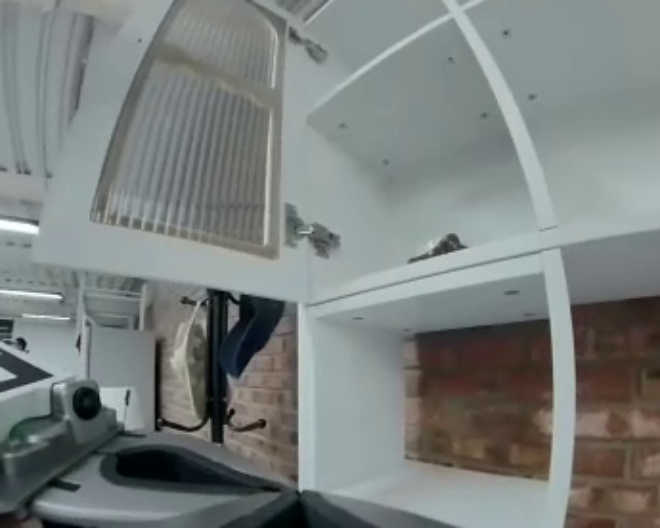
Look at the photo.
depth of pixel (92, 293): 227.7 centimeters.
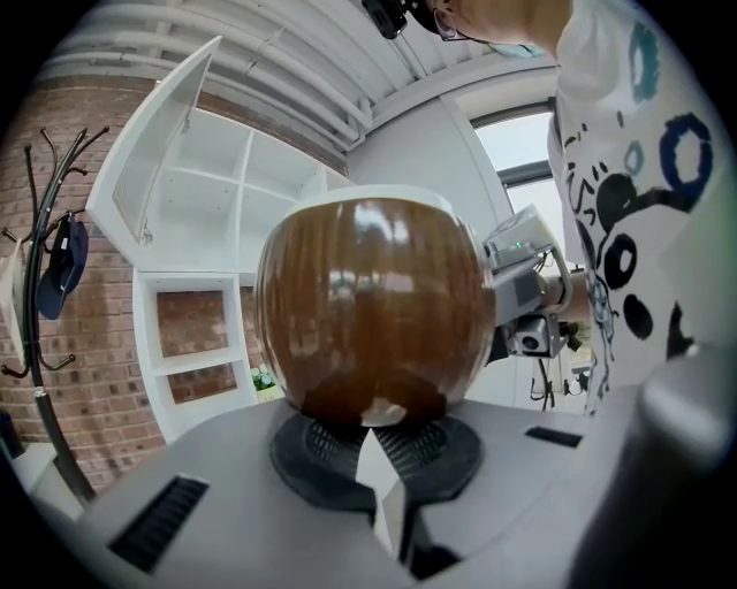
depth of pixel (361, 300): 5.4 centimeters.
